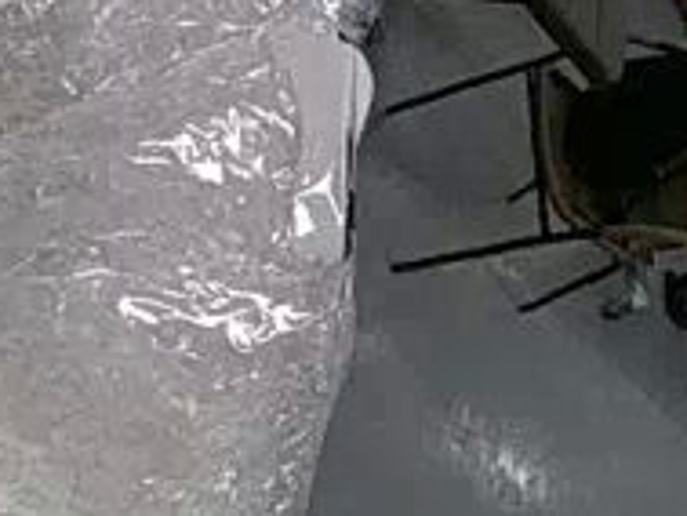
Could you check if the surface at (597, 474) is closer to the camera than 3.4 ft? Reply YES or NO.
NO
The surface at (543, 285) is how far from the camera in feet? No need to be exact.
approx. 9 ft
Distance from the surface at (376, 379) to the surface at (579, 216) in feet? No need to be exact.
approx. 2 ft
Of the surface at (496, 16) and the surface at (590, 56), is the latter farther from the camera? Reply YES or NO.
NO
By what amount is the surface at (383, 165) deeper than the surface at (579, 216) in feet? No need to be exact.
approx. 1 ft
